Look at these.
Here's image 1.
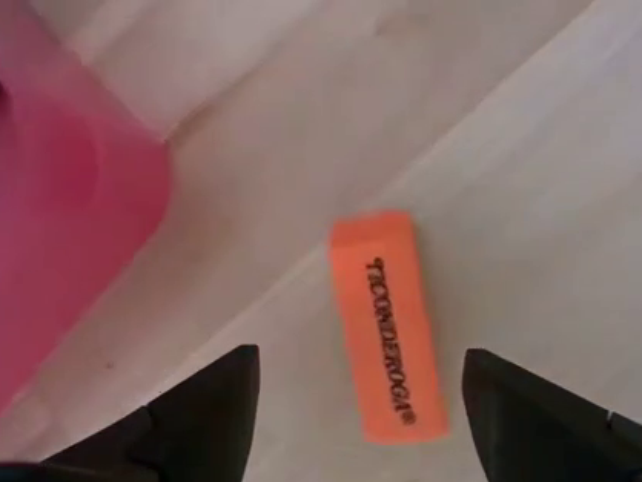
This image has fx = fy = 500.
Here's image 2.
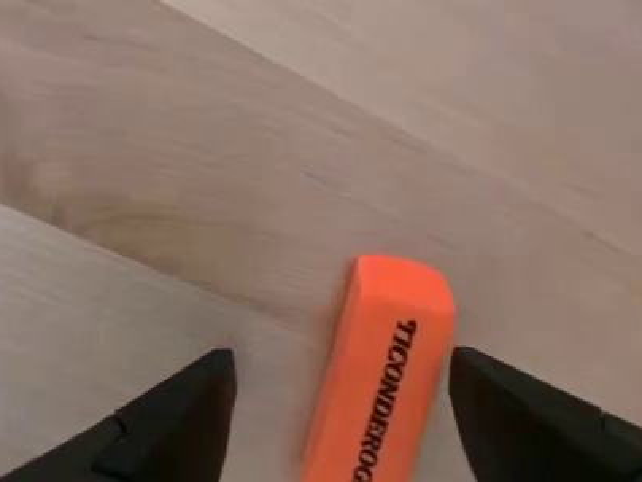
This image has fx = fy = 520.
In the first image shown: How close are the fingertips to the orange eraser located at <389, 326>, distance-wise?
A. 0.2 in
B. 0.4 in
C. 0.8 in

C

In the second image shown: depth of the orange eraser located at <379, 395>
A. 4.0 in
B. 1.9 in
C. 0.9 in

A

